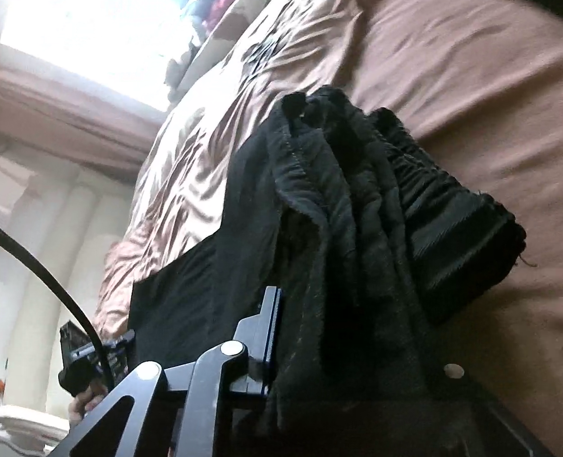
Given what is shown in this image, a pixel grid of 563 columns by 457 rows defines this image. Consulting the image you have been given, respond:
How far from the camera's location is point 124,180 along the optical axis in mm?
1810

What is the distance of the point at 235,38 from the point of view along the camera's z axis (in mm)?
1313

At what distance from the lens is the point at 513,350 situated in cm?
9.9

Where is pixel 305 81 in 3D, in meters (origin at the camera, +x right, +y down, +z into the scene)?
(0.035, -0.230, 0.399)

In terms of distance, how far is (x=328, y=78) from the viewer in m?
0.33

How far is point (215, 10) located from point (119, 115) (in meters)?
0.88

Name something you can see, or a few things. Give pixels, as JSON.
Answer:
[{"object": "black cable", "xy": [29, 259]}, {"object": "pants", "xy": [338, 201]}, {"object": "blanket", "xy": [528, 102]}, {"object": "elastic waistband", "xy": [450, 227]}]

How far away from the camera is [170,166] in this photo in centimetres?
117.7

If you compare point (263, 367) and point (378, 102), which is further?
point (378, 102)

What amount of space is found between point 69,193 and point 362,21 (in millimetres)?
1948

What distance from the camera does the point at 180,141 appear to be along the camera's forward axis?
1128mm

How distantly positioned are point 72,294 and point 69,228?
18.04 inches

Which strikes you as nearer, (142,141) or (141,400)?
(141,400)

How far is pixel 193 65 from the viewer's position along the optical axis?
1408mm

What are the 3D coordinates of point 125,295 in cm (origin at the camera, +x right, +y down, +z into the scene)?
(-57.9, 24.1, 91.4)

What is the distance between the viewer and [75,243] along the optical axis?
1321mm

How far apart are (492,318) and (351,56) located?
34.0 centimetres

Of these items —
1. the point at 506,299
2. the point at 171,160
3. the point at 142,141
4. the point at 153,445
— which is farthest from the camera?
the point at 142,141
